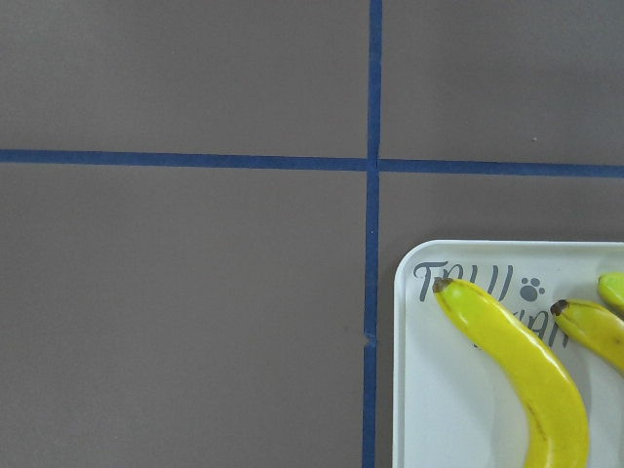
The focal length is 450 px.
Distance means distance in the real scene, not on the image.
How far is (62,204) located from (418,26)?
12.01 inches

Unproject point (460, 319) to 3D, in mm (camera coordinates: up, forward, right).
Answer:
(-59, 325, 106)

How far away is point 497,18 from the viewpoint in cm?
35.6

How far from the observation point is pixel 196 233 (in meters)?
0.347

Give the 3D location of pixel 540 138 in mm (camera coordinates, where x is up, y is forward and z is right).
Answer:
(77, 358, 180)

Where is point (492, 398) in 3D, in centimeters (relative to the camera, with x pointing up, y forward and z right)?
(-12.7, 35.6, 14.2)

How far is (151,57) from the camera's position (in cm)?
34.4

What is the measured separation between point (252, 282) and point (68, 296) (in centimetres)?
13.8

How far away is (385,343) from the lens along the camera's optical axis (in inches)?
13.90

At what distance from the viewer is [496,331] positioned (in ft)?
1.059

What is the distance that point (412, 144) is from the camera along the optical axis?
353 mm

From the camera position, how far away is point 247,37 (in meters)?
0.347

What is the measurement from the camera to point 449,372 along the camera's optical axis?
0.354 meters

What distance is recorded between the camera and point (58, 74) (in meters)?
0.341

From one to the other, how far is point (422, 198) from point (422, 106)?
0.234ft

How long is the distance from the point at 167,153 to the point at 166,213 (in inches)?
1.78

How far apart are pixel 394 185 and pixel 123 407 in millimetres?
268

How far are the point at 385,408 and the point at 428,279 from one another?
0.346 feet
